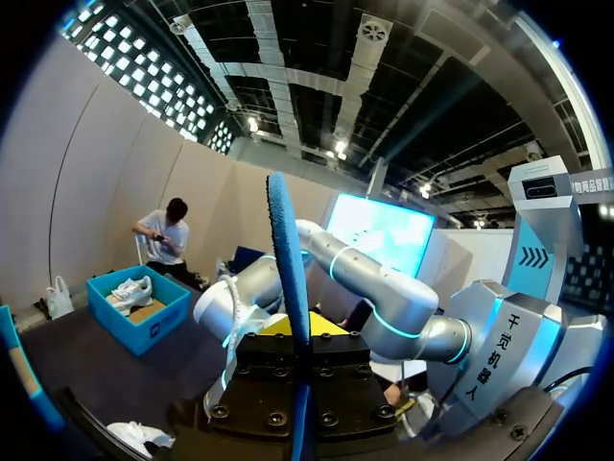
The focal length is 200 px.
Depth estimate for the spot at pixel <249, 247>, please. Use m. About 2.55 metres.
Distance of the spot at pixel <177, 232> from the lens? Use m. The depth is 1.72 metres.
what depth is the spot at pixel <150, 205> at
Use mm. Depth: 1909 millimetres.
